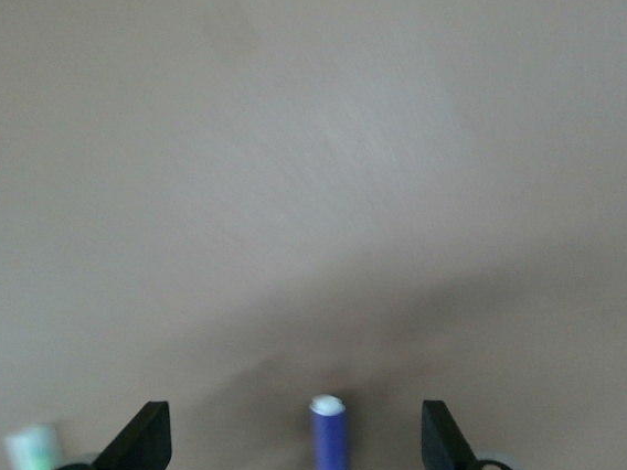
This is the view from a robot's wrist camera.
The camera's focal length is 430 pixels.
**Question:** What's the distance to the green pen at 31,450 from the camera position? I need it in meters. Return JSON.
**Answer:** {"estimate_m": 0.232}

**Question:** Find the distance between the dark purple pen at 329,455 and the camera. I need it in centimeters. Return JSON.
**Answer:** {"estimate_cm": 21.7}

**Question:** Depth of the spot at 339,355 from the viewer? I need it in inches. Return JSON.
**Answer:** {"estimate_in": 8.9}

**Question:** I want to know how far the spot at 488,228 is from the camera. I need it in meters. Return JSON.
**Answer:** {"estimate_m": 0.221}

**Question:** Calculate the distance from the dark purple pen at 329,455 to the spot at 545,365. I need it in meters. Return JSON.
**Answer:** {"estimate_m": 0.123}

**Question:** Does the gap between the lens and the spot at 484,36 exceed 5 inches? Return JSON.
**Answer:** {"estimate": true}

